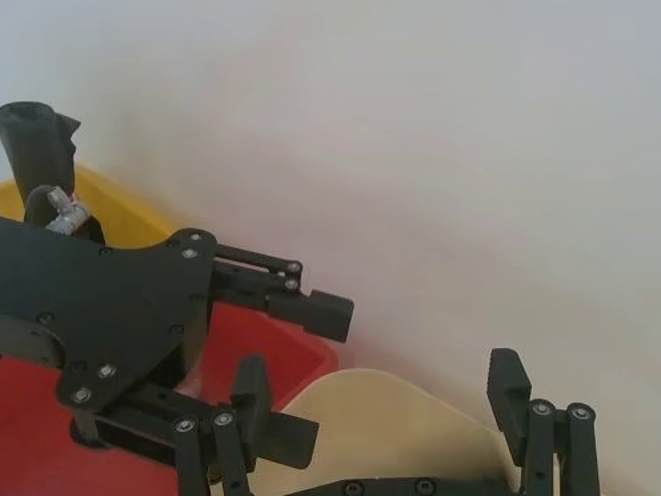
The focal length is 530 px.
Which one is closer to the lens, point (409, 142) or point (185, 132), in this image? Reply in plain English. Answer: Between point (409, 142) and point (185, 132), the one closer to the camera is point (409, 142).
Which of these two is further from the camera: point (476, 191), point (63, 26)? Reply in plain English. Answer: Checking point (476, 191) against point (63, 26), the farther from the camera turns out to be point (63, 26).
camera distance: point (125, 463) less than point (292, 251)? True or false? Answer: true
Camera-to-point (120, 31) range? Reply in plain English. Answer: The distance between the lens and point (120, 31) is 17.7 inches.
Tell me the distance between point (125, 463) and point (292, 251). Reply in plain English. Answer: The real-world distance between point (125, 463) and point (292, 251) is approximately 7.7 inches.
